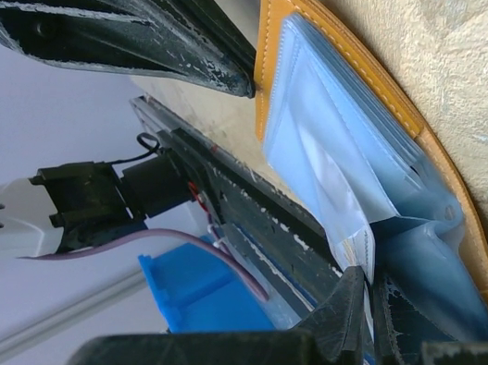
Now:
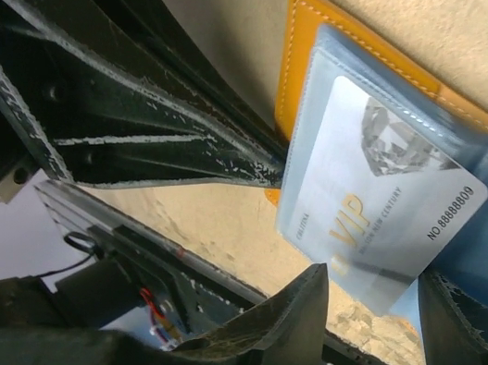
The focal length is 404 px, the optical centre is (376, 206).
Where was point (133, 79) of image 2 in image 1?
out of view
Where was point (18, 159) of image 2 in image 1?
out of view
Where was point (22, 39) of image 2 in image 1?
out of view
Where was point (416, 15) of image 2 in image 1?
out of view
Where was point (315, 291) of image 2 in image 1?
on the gripper
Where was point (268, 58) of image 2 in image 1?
out of view
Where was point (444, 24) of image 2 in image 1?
out of view
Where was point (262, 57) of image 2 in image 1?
out of view
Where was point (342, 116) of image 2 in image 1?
out of view
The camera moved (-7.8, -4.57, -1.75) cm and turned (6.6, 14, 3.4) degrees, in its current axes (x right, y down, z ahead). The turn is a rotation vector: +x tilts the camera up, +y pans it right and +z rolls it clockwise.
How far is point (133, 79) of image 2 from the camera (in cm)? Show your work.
Match in image 1: out of view, so can't triangulate
Depth ~ 12.1 cm
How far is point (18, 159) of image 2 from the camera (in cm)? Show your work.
Match in image 1: out of view, so can't triangulate
Depth ~ 13.7 cm
